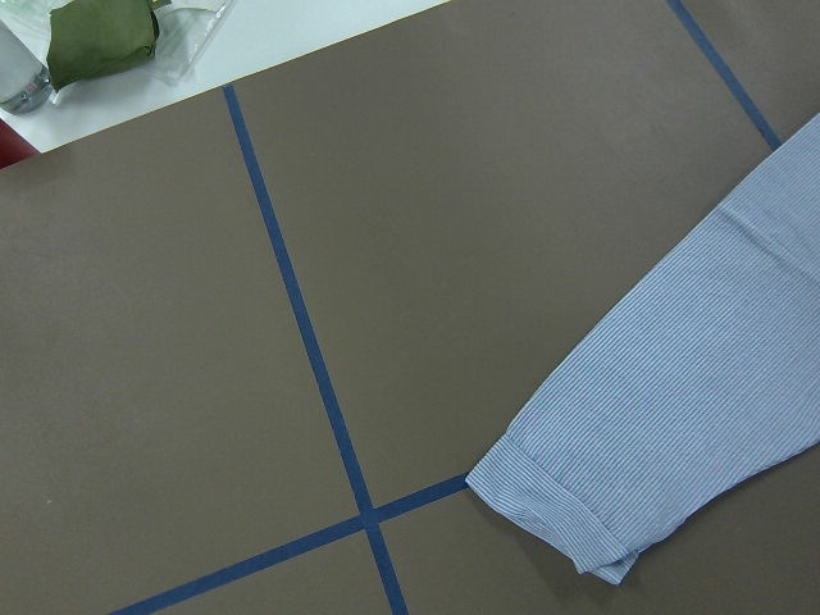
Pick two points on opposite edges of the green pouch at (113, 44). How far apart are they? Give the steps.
Real size ≈ 11.4 cm
Edge pixels: (50, 44), (155, 44)
Apparent size = 155 - 50 = 105 px
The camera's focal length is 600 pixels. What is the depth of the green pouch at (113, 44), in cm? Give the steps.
Distance from the camera = focal length * real size / apparent size = 600 * 11.4 / 105 = 65.1 cm
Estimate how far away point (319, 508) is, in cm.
41.4
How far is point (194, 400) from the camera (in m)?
0.446
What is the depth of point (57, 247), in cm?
49.9
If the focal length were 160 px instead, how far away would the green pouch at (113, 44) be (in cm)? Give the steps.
Distance from the camera = focal length * real size / apparent size = 160 * 11.4 / 105 = 17.4 cm
